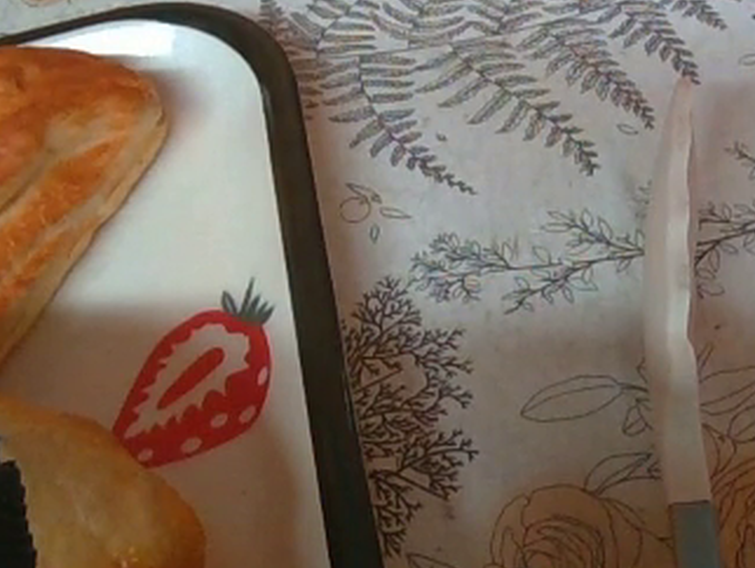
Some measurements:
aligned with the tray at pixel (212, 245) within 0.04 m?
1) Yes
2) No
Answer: 2) No
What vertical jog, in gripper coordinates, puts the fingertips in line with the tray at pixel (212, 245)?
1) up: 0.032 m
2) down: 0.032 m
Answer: 2) down: 0.032 m
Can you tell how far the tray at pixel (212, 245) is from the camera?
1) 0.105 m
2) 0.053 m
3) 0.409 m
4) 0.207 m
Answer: 4) 0.207 m
